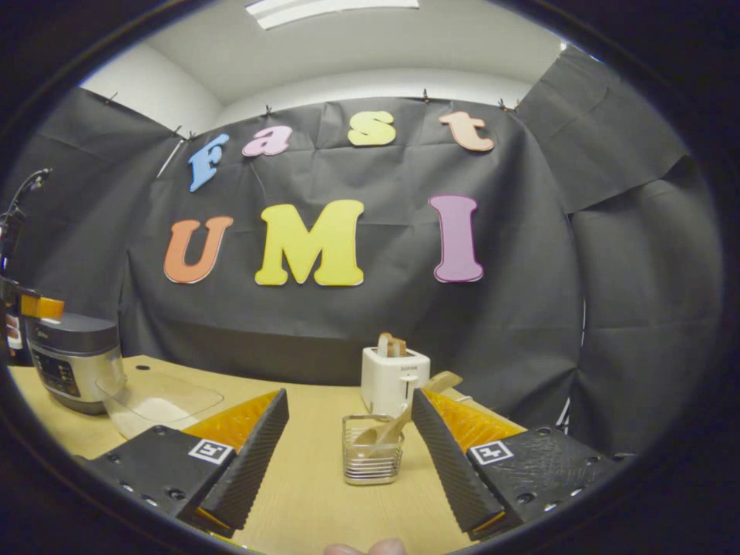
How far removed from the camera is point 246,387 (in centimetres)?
63.0

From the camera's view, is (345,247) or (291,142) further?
(291,142)

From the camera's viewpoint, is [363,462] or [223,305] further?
[223,305]

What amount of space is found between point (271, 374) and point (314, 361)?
0.158 meters

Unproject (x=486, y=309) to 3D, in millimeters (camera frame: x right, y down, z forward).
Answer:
(356, 102, 714)

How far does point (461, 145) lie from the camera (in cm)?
84.6

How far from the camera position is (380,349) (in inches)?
25.14

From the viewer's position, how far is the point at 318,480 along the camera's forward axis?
23.6 centimetres

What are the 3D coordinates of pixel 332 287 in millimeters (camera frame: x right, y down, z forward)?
(-111, 31, 758)

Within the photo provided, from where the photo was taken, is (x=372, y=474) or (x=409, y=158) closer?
(x=372, y=474)

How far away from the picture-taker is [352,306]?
0.736 metres

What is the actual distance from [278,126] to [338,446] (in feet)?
4.646

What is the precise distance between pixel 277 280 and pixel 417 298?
1.450 feet

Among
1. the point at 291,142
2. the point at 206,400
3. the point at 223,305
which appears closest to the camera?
the point at 206,400

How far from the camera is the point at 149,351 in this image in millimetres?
753

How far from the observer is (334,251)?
780 millimetres

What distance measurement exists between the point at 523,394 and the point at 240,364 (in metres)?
0.934

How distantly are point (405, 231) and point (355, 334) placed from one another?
0.387 metres

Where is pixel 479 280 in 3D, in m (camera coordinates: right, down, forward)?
(0.338, 0.005, 0.730)

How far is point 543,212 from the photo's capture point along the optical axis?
2.446ft

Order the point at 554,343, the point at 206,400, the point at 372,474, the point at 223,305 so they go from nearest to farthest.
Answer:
the point at 372,474 → the point at 206,400 → the point at 554,343 → the point at 223,305

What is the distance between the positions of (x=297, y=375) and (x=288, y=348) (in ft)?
0.337

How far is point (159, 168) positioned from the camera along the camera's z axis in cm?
93.4
